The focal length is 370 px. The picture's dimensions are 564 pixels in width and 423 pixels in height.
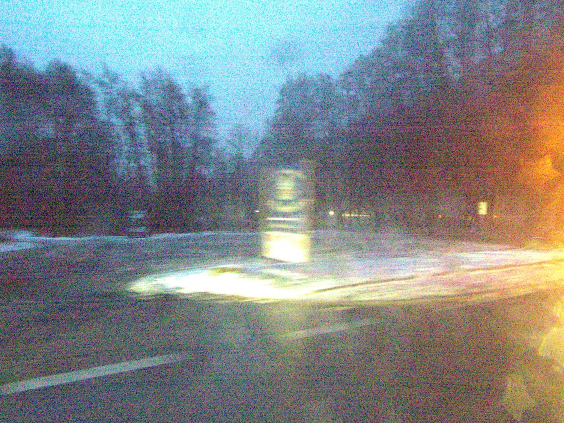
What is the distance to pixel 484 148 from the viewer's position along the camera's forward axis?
27.4m

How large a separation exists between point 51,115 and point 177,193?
16358 millimetres

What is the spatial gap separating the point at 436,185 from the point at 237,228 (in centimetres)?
1925

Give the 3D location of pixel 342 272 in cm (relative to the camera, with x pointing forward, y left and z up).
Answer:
(862, -141, -136)

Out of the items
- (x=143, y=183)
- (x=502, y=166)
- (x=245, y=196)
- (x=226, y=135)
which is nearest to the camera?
(x=502, y=166)

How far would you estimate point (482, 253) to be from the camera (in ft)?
41.9

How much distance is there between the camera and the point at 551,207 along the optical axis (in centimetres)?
2984

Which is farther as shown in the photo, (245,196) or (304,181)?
(245,196)

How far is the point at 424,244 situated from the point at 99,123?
124 feet

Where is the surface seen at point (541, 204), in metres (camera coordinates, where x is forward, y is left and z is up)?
(36.82, -25.21, 0.63)

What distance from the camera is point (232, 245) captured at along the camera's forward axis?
16.7m

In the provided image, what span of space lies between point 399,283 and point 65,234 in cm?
2869

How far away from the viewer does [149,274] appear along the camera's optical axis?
30.1 feet

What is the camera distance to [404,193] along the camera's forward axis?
145ft

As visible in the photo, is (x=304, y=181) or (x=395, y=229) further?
(x=395, y=229)

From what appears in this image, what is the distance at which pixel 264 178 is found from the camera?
9.24 metres

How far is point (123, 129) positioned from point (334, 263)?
117 ft

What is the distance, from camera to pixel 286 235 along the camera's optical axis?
8.63 meters

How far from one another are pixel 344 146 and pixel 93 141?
101 ft

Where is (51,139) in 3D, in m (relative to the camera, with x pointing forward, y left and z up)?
(35.60, 22.66, 6.86)

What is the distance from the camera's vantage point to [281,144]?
53738mm

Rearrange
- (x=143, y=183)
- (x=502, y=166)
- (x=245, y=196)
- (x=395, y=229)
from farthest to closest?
(x=245, y=196)
(x=143, y=183)
(x=395, y=229)
(x=502, y=166)

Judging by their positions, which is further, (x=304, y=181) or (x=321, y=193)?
(x=321, y=193)
